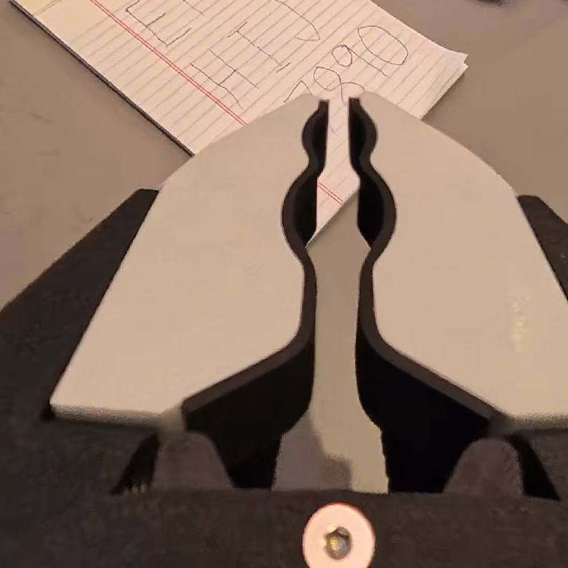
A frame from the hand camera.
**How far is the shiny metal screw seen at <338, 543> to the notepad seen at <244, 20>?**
27.3 centimeters.

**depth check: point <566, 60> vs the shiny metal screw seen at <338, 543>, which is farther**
Point <566, 60>.

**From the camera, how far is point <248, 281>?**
8.3 centimeters.

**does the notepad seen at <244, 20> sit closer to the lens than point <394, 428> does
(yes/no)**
No.

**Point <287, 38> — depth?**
27.7 centimeters.

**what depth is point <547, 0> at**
28.6 centimeters.

